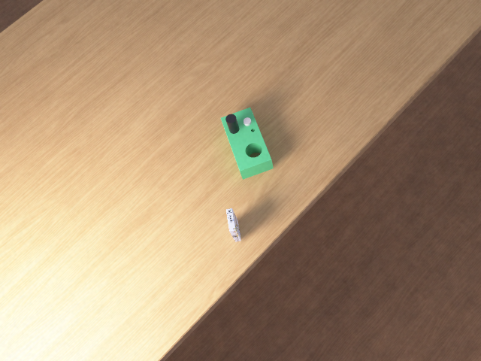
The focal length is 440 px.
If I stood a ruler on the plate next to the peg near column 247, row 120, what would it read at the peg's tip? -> 0.007 m
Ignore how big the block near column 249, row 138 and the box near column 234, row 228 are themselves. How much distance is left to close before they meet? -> 0.088 m
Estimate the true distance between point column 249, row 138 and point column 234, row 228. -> 0.204 m
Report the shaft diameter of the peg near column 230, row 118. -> 0.021 m
